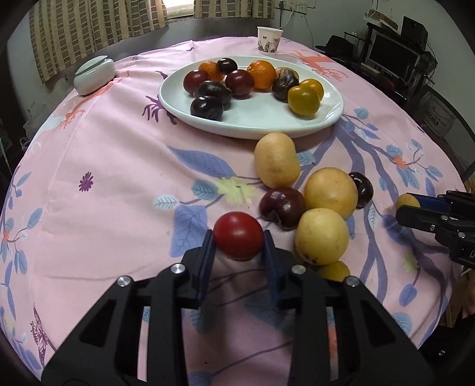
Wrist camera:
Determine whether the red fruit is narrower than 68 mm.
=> Yes
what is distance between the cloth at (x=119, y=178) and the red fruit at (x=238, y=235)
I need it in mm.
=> Straight line: 137 mm.
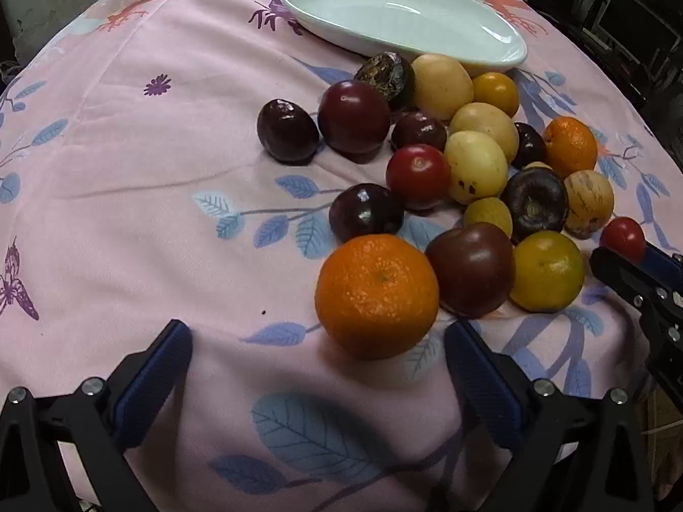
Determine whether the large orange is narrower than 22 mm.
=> No
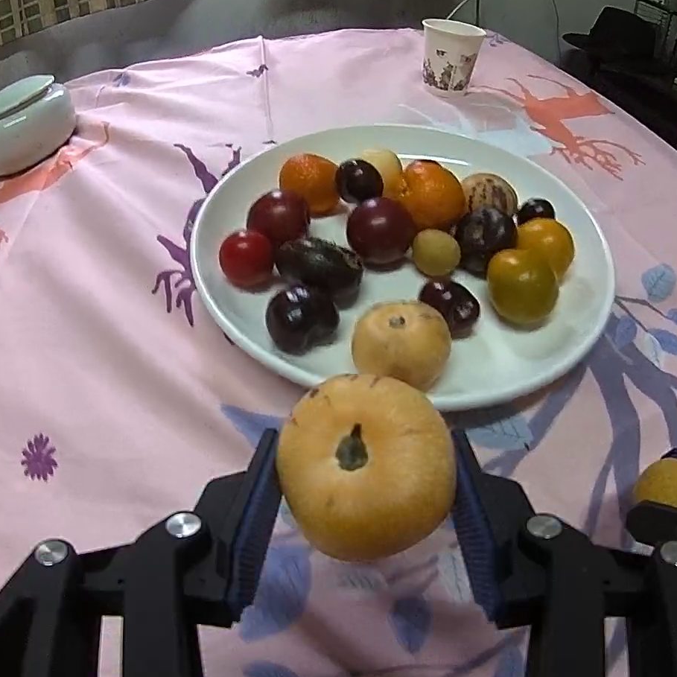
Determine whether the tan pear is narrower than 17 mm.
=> No
